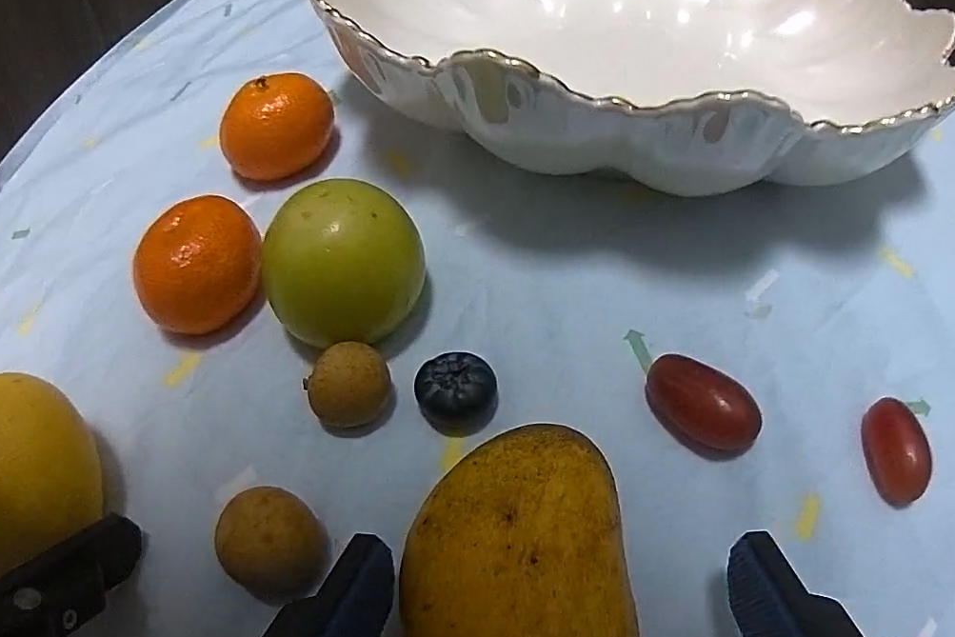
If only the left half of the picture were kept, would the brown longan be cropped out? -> no
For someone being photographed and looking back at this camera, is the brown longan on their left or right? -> right
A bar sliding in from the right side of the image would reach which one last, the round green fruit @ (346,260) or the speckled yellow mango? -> the round green fruit
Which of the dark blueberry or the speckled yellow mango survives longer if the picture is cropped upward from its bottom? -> the dark blueberry
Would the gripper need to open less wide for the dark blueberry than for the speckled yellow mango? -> yes
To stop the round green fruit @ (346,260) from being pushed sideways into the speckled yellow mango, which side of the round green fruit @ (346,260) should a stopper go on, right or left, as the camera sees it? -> right
